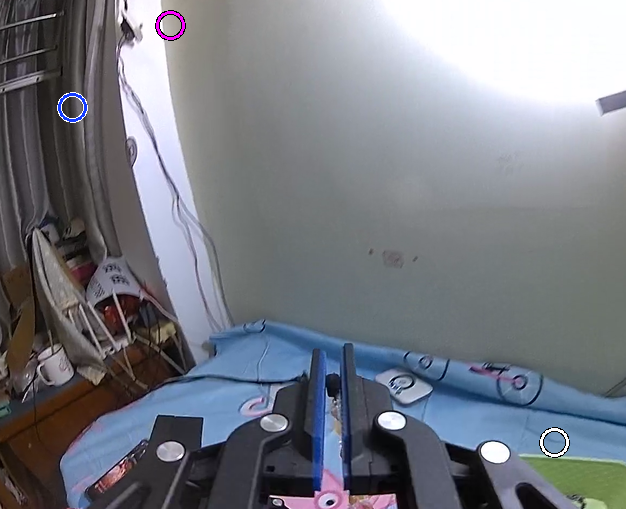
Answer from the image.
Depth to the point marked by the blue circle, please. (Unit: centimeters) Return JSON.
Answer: {"estimate_cm": 82.9}
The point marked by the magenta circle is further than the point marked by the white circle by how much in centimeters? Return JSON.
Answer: {"estimate_cm": 40.8}
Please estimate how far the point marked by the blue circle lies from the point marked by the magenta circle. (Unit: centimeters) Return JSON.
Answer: {"estimate_cm": 46.2}
